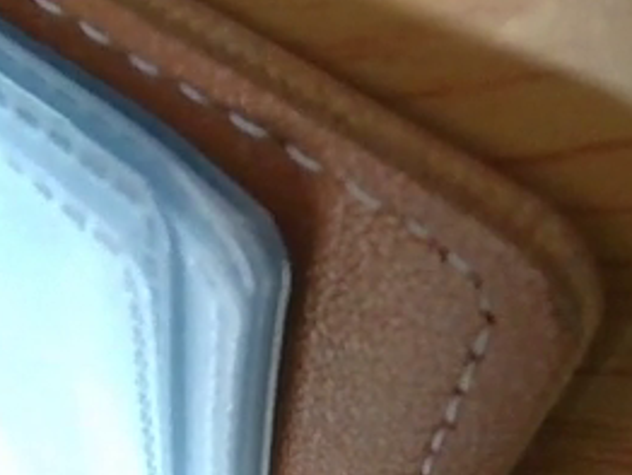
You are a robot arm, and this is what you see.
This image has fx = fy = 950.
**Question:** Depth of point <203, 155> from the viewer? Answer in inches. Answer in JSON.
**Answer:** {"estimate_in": 1.9}

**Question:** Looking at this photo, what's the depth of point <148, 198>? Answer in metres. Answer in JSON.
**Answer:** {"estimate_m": 0.050}

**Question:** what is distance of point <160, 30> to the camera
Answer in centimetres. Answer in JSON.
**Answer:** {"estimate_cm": 4.6}

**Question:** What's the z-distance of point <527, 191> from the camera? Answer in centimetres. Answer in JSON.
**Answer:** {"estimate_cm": 4.1}

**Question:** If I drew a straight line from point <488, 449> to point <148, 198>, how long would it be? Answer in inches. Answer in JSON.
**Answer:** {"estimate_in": 0.9}

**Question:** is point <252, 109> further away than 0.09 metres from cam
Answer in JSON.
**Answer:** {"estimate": false}

